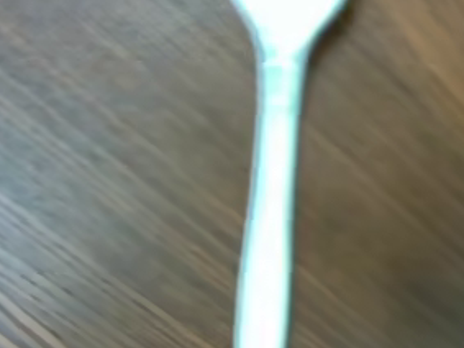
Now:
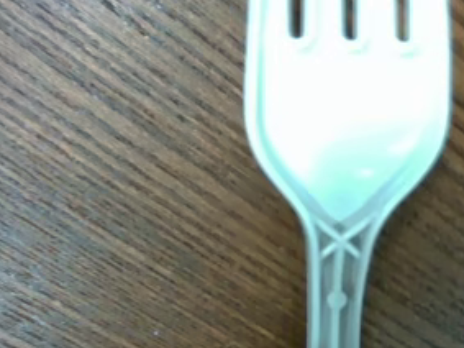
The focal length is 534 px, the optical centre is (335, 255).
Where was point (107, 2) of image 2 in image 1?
out of view
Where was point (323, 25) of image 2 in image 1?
out of view
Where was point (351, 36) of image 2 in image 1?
out of view
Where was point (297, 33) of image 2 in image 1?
out of view
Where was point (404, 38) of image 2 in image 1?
out of view
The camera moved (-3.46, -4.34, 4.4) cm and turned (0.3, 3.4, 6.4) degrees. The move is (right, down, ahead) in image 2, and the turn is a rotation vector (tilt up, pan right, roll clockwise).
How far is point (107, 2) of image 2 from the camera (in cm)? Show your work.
In image 1: out of view, so can't triangulate
Depth ≈ 7.7 cm
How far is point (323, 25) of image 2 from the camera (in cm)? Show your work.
In image 1: out of view, so can't triangulate
Depth ≈ 8.0 cm
